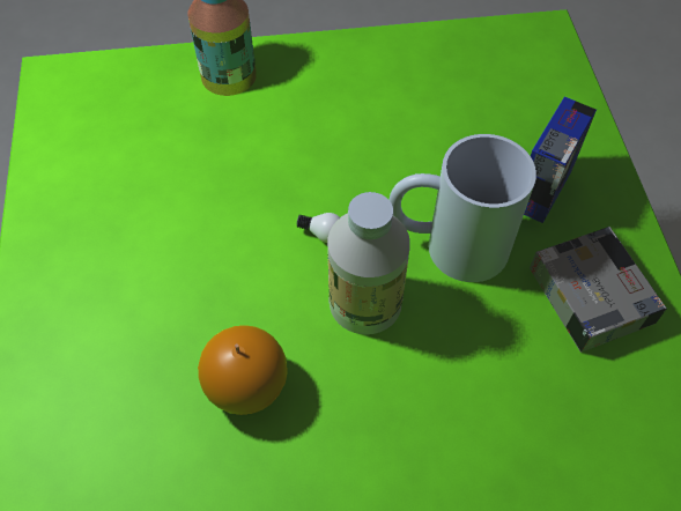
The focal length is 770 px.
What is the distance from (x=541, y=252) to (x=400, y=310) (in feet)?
0.401

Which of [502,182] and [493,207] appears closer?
[493,207]

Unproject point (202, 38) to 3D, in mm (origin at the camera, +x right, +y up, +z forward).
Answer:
(-122, 193, 685)

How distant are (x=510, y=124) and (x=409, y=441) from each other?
32.5 cm

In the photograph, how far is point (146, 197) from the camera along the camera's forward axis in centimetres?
67.6

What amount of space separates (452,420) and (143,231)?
0.301 metres

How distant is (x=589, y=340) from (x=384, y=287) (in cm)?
16.5

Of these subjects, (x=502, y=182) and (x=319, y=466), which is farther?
(x=502, y=182)

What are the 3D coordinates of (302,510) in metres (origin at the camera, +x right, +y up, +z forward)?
(-0.026, -0.176, 0.532)

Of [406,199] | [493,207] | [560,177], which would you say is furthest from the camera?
[406,199]

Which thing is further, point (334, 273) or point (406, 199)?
point (406, 199)

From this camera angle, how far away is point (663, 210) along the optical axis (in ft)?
4.691

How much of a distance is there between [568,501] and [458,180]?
25.4 cm

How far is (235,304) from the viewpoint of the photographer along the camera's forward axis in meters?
0.618

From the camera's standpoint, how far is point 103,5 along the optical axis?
68.21 inches

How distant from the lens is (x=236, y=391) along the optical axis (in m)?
0.527

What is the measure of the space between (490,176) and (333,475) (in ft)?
0.857

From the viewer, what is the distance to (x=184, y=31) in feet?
5.534

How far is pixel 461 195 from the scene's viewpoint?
546 millimetres

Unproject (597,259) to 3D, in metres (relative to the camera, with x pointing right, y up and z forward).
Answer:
(0.205, -0.003, 0.610)

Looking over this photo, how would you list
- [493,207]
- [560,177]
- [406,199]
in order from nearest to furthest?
[493,207], [560,177], [406,199]

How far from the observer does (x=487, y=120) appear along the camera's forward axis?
72.4cm

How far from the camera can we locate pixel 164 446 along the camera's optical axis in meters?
0.556
